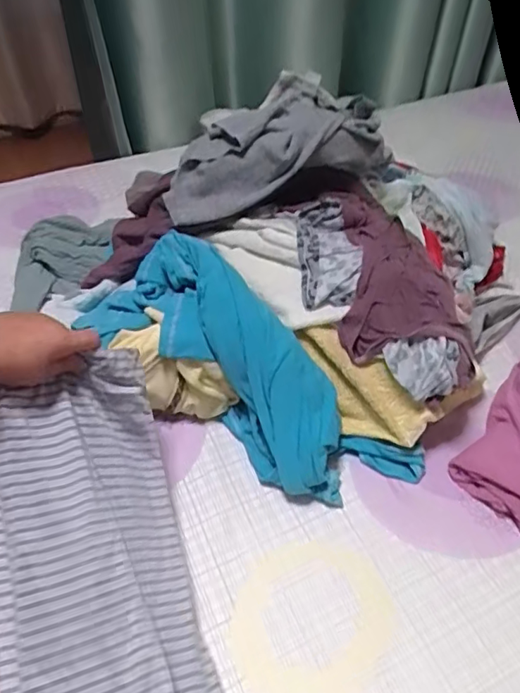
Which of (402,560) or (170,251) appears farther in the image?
(170,251)

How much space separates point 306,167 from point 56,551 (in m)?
0.550

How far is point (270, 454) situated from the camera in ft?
2.163

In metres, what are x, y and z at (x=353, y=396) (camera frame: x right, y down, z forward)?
(0.117, 0.062, 0.693)

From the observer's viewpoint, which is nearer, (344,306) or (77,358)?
(77,358)

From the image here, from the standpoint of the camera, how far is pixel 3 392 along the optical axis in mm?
518

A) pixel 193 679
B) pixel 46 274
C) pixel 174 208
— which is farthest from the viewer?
pixel 46 274

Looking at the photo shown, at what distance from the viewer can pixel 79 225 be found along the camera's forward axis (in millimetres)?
928

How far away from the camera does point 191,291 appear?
0.697 m

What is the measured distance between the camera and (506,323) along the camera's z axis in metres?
0.828

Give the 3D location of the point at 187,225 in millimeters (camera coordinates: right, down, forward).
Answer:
(-100, -168, 768)

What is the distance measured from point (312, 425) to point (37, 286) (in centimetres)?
52.2

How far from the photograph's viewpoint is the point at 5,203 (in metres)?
1.037

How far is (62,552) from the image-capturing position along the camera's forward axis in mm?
501

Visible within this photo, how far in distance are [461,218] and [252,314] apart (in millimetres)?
407

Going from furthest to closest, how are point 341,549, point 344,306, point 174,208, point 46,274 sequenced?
point 46,274, point 174,208, point 344,306, point 341,549

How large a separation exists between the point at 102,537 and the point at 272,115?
0.556 meters

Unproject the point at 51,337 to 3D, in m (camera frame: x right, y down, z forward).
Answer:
(-0.197, -0.008, 0.522)

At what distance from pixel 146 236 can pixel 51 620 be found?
49.0 centimetres

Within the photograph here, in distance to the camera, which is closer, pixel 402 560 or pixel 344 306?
pixel 402 560

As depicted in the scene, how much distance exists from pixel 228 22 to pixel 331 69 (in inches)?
12.97

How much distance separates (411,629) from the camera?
1.822 feet

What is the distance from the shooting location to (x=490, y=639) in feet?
1.820
